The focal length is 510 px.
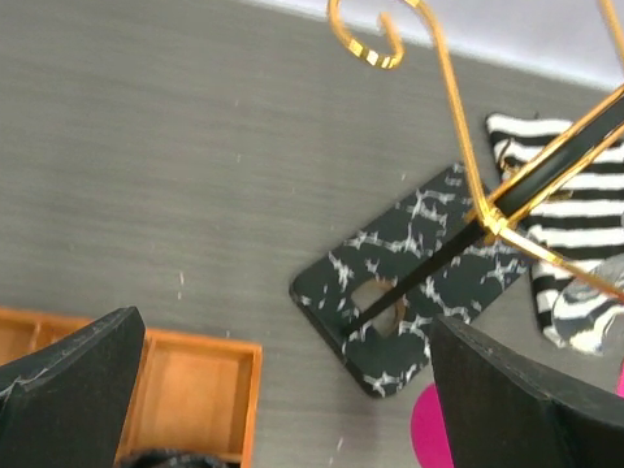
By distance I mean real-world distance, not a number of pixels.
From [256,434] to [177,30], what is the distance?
44.5 cm

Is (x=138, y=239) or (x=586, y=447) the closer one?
(x=586, y=447)

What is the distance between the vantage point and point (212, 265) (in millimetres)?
474

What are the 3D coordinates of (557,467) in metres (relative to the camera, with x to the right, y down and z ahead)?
(0.038, 0.037, 0.078)

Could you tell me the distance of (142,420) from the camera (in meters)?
0.40

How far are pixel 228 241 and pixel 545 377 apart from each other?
414mm

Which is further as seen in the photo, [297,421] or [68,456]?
[297,421]

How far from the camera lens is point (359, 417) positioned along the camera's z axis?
0.45 metres

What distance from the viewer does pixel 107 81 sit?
530mm

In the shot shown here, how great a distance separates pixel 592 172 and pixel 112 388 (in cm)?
67.3

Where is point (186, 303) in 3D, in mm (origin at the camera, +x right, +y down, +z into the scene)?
(-113, 63, 453)

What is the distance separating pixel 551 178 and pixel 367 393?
275mm

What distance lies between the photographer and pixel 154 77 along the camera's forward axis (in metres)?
0.55

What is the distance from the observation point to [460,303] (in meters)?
0.51

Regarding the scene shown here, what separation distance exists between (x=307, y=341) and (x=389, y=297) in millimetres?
130

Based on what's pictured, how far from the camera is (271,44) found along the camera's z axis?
61.2cm

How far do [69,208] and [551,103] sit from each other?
2.009ft

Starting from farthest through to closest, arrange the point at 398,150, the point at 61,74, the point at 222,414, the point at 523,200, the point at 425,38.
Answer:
the point at 425,38, the point at 398,150, the point at 61,74, the point at 222,414, the point at 523,200

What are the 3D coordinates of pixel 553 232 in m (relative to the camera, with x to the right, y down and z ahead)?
(0.274, -0.002, 0.589)

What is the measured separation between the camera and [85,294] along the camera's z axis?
43.2 centimetres

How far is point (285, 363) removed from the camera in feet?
1.49

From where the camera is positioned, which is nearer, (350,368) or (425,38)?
(350,368)

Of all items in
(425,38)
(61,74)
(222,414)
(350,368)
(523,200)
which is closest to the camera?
(523,200)
